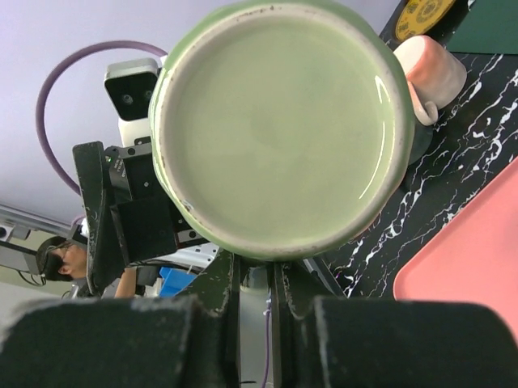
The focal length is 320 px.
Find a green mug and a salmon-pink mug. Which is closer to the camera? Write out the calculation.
Green mug: at (281, 112), depth ≈ 8.7 cm
Salmon-pink mug: at (435, 74), depth ≈ 45.0 cm
Compare the depths: 8.7 < 45.0
Answer: green mug
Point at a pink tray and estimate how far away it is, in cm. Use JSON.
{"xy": [468, 263], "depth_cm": 36.6}
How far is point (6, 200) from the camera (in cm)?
76.0
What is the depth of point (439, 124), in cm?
48.1
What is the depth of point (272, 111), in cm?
8.7
